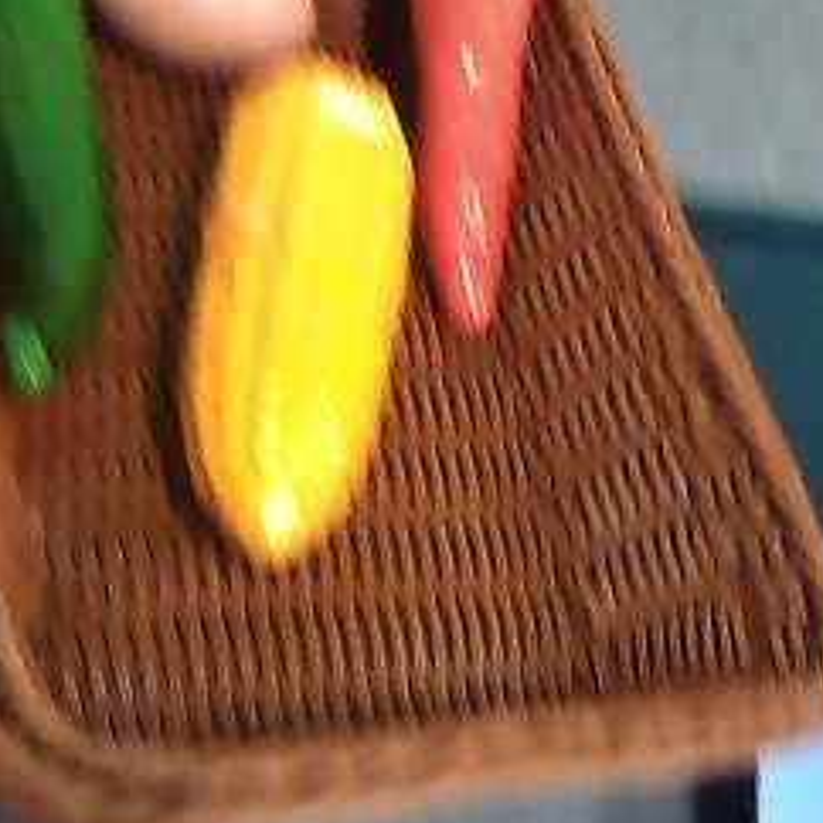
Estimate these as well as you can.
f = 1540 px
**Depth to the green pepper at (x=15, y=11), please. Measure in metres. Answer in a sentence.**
The green pepper at (x=15, y=11) is at a depth of 0.358 m.

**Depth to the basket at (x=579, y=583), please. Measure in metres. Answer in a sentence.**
The basket at (x=579, y=583) is at a depth of 0.388 m.

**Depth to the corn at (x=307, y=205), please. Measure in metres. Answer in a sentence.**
The corn at (x=307, y=205) is at a depth of 0.348 m.

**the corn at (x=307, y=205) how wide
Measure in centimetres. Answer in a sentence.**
To fit around the corn at (x=307, y=205), the fingers should spread 4.5 cm.

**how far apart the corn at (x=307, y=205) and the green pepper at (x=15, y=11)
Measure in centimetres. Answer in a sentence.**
The corn at (x=307, y=205) and the green pepper at (x=15, y=11) sit about 8.4 cm from each other.

